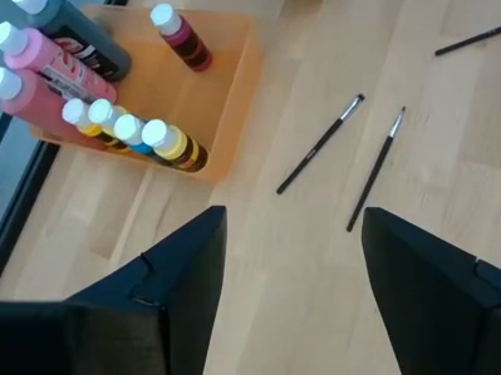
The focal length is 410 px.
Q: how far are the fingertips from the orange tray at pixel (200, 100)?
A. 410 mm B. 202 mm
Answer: A
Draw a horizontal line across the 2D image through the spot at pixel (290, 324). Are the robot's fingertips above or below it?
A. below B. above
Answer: B
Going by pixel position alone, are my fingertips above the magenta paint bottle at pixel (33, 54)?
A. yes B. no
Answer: B
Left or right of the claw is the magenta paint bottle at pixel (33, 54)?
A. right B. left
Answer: B
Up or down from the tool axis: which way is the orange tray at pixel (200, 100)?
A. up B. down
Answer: B
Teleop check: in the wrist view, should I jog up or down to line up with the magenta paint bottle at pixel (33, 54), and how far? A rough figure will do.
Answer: Up by 9 mm
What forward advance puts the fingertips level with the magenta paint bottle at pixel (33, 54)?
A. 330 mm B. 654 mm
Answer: A
